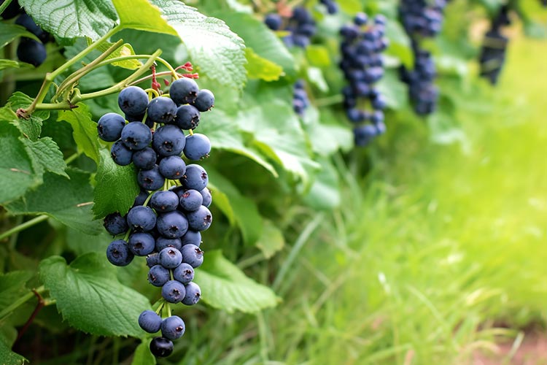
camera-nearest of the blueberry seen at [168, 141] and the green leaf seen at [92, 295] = blueberry
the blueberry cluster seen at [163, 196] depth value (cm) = 38.4
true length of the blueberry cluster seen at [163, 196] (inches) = 4.7
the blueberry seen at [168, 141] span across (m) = 0.015
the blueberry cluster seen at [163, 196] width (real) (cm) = 4.7
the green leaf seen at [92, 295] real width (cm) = 3.6
